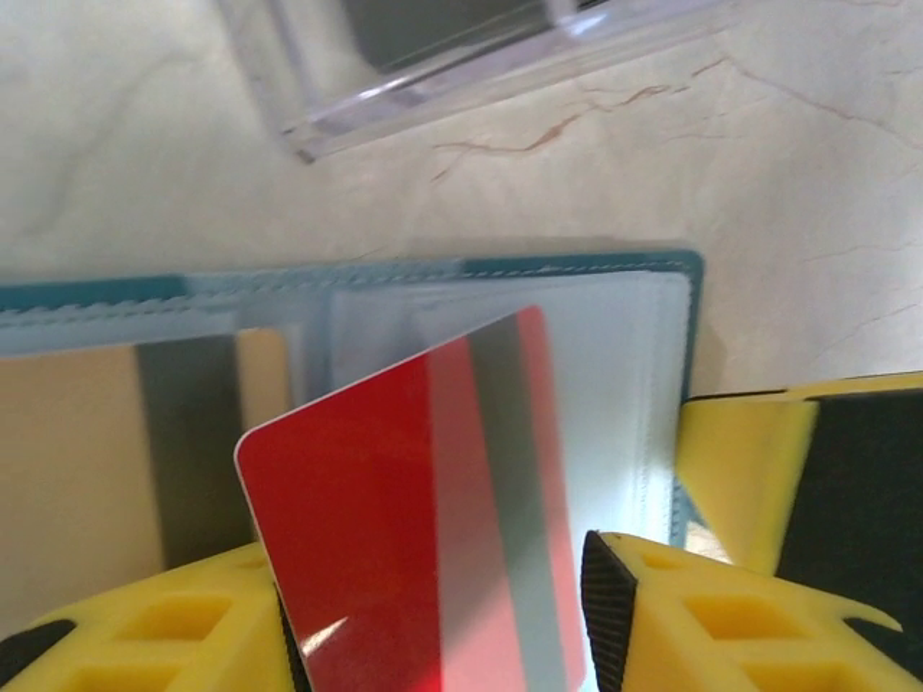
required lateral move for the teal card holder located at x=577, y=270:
right
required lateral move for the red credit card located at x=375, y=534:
left
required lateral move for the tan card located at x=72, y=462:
left
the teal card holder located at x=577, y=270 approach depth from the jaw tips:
37 millimetres
